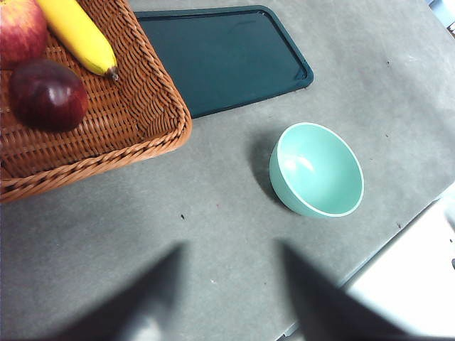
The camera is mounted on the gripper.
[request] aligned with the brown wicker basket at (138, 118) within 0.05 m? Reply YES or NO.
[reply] NO.
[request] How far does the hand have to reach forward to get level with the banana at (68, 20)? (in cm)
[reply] 24.6 cm.
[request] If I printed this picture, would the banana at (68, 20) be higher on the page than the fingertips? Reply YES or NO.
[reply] YES.
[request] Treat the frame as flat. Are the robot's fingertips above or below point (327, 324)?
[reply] Above.
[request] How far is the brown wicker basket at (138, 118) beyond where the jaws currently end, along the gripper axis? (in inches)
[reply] 9.5 in.
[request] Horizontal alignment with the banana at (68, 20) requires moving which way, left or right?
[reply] Left.
